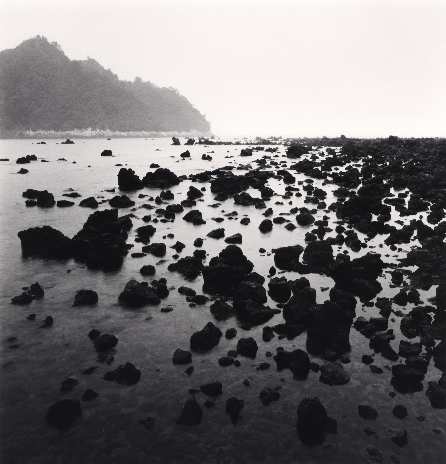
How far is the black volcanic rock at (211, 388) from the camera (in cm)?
472.7
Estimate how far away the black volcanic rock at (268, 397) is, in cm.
462.9
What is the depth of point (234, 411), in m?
4.406
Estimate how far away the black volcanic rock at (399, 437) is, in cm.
391.8
